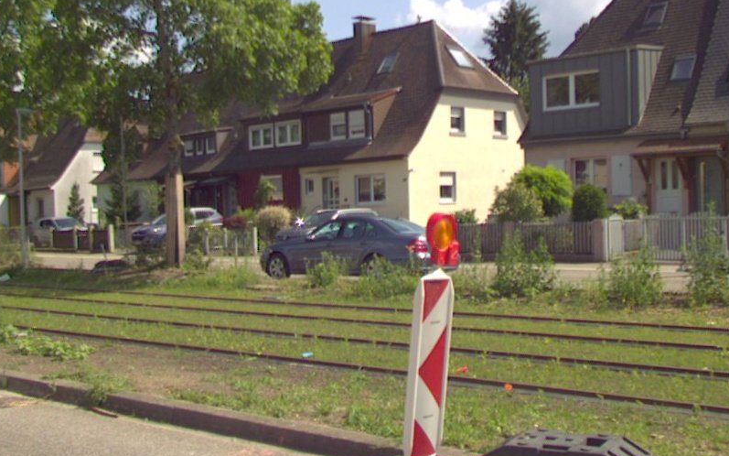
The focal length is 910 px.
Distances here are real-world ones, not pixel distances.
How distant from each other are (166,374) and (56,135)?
23.6m

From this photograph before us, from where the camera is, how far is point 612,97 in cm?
2985

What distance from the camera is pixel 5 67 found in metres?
33.3

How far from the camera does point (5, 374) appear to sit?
9.49 m

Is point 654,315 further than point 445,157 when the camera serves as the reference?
No

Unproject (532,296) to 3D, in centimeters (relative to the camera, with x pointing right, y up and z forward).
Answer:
(282, -112, 1543)

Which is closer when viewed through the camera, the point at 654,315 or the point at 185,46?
the point at 654,315

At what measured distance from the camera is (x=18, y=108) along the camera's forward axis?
2950 centimetres

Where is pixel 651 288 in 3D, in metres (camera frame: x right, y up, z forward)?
(4.33, -0.90, 13.92)

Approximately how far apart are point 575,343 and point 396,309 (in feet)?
16.6

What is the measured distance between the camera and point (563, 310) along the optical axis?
576 inches

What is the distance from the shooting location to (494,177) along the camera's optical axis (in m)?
39.4

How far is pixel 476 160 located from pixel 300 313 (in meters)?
23.4

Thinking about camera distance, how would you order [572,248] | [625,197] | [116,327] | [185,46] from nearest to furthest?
1. [116,327]
2. [572,248]
3. [185,46]
4. [625,197]

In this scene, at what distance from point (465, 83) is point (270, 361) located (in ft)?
97.1

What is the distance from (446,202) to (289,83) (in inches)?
692

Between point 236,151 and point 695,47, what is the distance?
878 inches

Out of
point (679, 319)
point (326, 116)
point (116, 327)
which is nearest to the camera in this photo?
point (679, 319)

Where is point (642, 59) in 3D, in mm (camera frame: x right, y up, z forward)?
(8954, 5259, 29647)

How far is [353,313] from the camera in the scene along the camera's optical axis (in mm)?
16187

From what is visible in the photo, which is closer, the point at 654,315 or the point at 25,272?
the point at 654,315

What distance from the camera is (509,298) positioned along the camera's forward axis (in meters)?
15.4

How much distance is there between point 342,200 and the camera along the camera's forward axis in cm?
3790
